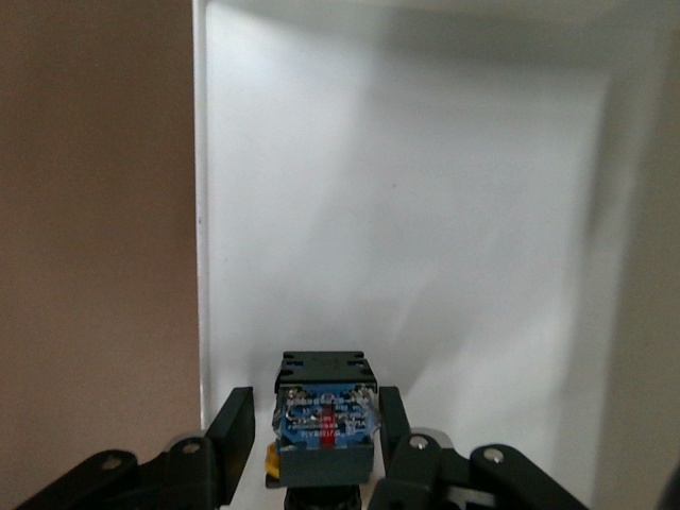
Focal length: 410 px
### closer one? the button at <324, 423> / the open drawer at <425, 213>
The button.

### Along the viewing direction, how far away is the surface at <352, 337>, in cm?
16.4 cm.

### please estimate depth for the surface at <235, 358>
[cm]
16.1 cm.

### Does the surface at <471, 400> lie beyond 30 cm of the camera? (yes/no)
No.

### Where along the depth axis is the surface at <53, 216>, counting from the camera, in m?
0.346 m.

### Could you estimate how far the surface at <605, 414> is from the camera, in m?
0.183 m.

